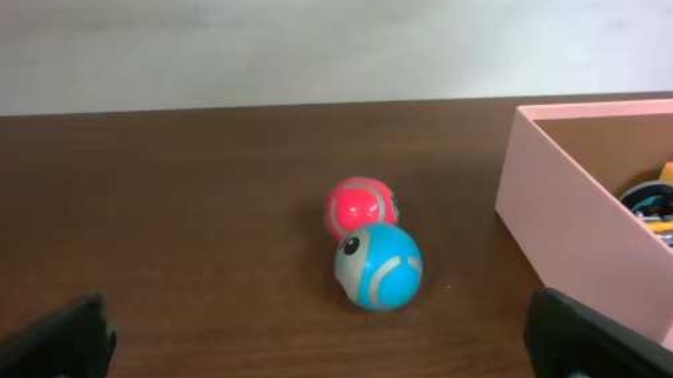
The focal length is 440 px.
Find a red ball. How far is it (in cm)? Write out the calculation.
Location: (362, 201)
Edges: (326, 214), (393, 195)
Span in pixels = √((393 - 326)² + (214 - 195)²) = 70 px
Actual span ≈ 5.4 cm
Distance = focal length × actual span / span in pixels = 440 × 5.4 / 70 = 33.9 cm
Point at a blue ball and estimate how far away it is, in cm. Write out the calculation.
Location: (377, 264)
Edges: (378, 223), (378, 310)
Span in pixels = 310 - 223 = 87 px
Actual span ≈ 5.5 cm
Distance = focal length × actual span / span in pixels = 440 × 5.5 / 87 = 27.8 cm
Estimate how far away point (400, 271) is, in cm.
27.6
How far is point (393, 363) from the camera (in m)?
0.269
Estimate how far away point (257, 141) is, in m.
0.532
